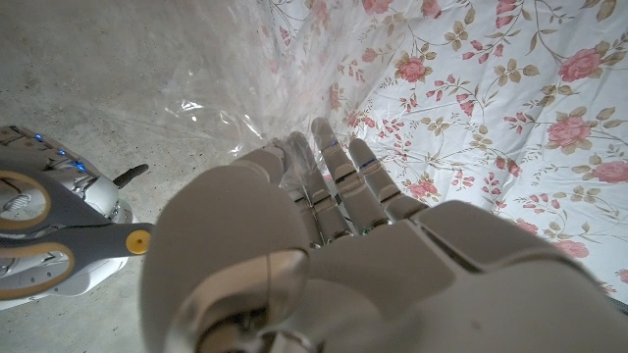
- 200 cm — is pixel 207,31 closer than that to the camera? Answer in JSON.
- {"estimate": true}
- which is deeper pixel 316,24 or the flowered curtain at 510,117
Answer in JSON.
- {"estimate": "pixel 316,24"}
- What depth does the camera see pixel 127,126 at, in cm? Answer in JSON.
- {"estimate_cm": 70}
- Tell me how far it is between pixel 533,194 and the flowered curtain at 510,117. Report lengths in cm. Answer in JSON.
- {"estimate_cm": 20}
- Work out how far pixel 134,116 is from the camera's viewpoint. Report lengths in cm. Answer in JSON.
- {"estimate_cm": 71}
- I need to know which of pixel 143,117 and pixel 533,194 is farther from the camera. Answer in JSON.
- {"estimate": "pixel 143,117"}
